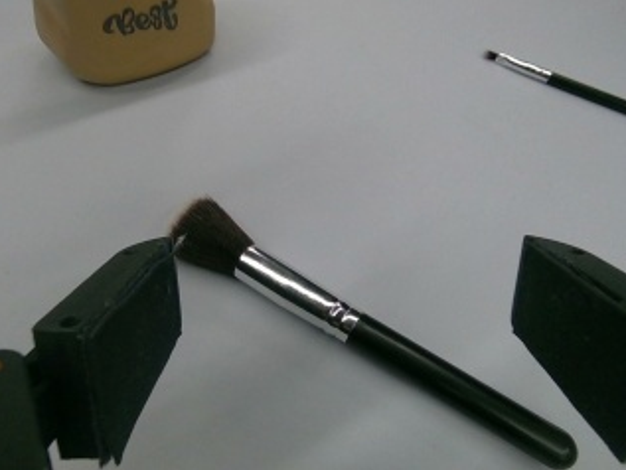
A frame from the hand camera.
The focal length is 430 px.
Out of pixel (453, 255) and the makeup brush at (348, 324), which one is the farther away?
pixel (453, 255)
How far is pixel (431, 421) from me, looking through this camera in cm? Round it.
13
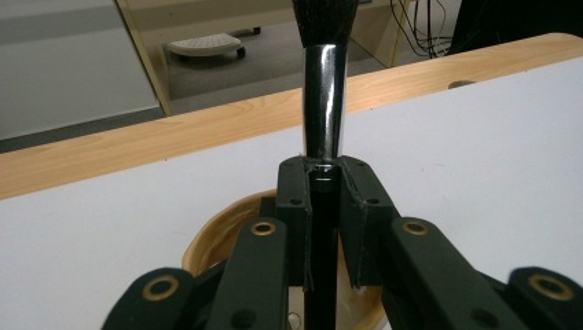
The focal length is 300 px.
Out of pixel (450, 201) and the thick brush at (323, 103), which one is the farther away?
pixel (450, 201)
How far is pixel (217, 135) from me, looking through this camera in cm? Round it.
31
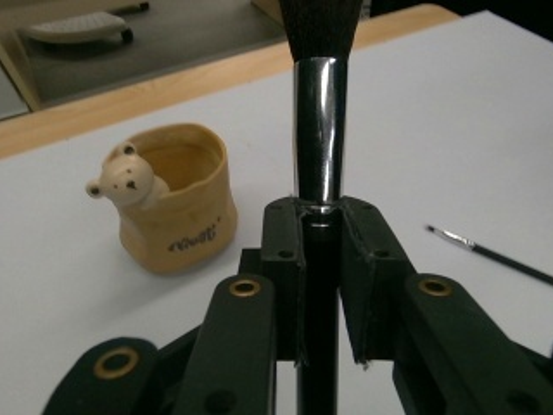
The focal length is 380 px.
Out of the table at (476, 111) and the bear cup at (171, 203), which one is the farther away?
table
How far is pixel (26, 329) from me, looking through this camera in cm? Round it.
25
